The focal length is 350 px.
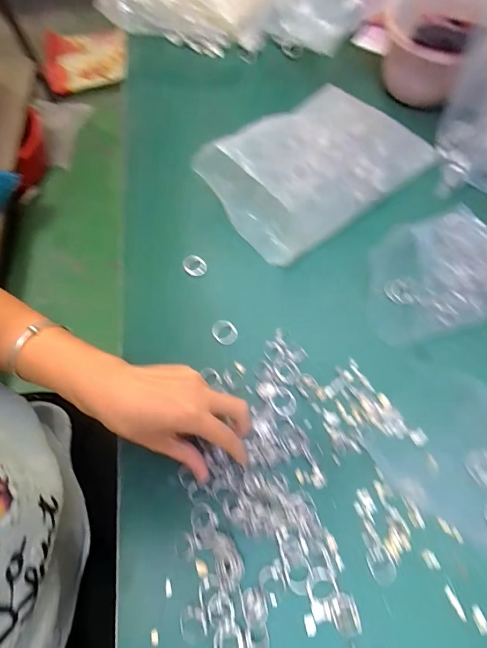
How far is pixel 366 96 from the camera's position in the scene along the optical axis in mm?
516

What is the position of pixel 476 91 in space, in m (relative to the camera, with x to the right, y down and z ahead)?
(0.286, -0.287, 0.432)

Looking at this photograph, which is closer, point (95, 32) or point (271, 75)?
point (271, 75)

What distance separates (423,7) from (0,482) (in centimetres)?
60.1

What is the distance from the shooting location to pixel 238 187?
0.424m

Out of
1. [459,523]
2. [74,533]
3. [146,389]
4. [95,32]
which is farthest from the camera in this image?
[95,32]

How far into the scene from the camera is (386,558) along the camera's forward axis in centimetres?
29.1

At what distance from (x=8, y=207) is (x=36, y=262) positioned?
17.9 cm

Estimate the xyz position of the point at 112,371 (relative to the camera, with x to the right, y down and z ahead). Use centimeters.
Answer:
(-10.7, 3.9, 28.6)

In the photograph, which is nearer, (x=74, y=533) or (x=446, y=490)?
(x=446, y=490)

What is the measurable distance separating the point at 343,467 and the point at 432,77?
481mm

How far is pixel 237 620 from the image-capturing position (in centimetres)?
27.0

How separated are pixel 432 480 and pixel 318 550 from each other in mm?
120

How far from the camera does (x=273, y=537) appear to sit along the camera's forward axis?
29.6 cm

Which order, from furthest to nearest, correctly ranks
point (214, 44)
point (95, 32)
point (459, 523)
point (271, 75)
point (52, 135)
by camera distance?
point (95, 32) > point (52, 135) > point (214, 44) > point (271, 75) > point (459, 523)

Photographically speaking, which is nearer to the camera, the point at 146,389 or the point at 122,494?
the point at 146,389

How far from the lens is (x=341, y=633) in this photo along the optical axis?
10.63 inches

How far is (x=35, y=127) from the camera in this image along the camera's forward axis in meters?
1.456

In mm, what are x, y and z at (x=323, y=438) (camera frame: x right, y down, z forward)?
(75, 107, 329)

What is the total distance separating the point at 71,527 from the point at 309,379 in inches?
11.77

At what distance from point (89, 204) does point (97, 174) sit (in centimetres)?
20.3

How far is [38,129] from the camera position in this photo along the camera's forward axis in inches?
57.71

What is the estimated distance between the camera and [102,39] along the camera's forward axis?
1604mm
